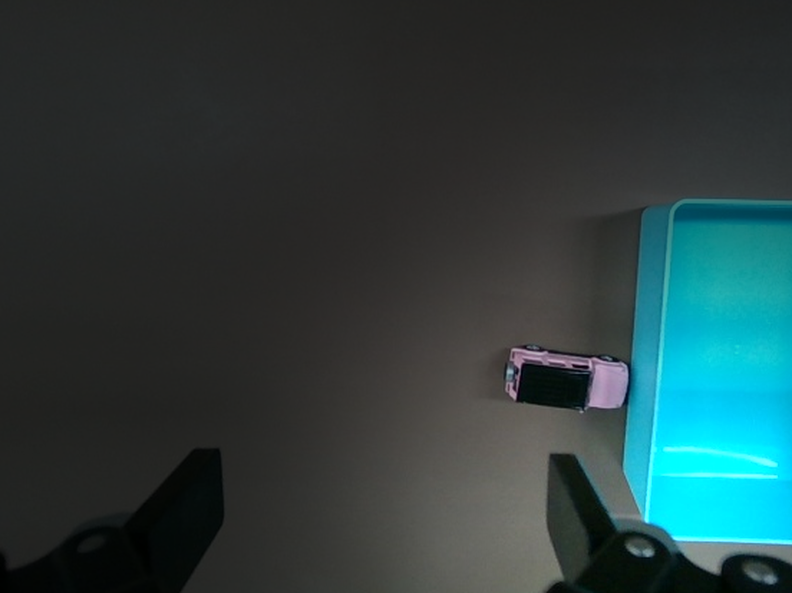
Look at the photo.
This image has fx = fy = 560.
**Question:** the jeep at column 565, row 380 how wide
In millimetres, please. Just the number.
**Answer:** 55

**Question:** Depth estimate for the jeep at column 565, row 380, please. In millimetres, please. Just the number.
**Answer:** 553

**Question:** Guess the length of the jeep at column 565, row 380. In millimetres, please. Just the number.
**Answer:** 131

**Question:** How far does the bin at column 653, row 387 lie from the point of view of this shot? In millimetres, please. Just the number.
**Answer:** 519

